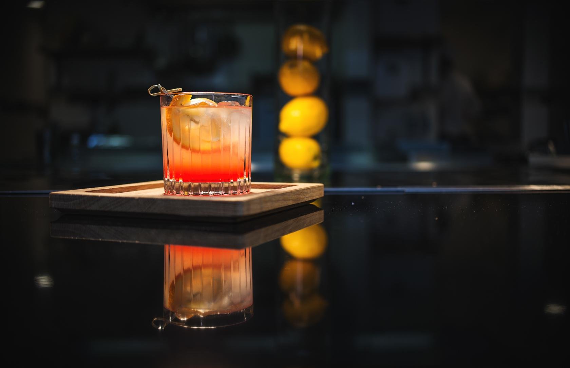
The width of the cocktail glass is 8.9 centimetres.
The lemon @ x=303, y=116 is roughly 6.0 centimetres across.
End to end, the wooden tray @ x=184, y=206 spans about 25.2 centimetres.
The lemon @ x=303, y=116 is at a depth of 108.7 centimetres.
